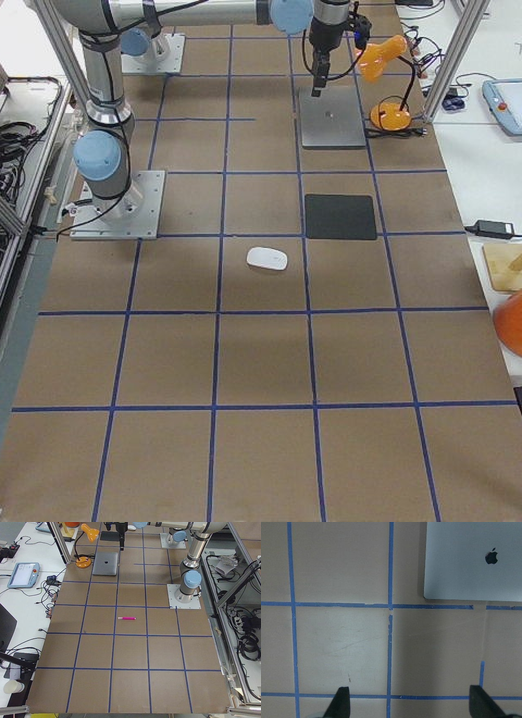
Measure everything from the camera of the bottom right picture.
The distance of the notebook near (476,559) from the point at (306,577) is about 41.0 centimetres.
The distance from the camera to the notebook near (476,559) is 46.2 centimetres.
The depth of the point at (306,577) is 47.5 centimetres.
The straight-line distance between the point at (276,614) and the point at (272,686) is 19.2 centimetres.
In this image, the depth of the point at (276,614) is roughly 48.9 centimetres.
The segment joining the point at (510,535) and the point at (362,528) has a length of 34.7 centimetres.
Taking depth into account, the point at (398,587) and the point at (296,678) are 35.3 centimetres apart.
